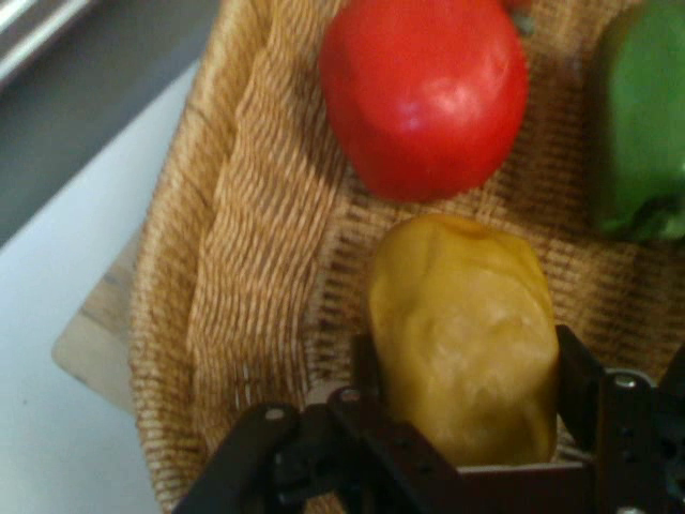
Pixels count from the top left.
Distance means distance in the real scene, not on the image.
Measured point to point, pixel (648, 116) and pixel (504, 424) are 12.4cm apart.
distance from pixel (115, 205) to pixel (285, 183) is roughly 8.2cm
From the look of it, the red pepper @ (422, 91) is 21.3cm from the camera.
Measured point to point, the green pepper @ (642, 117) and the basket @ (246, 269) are 14.9cm apart.
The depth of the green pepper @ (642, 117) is 21.9cm.
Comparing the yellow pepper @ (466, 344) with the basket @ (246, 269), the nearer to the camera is the yellow pepper.
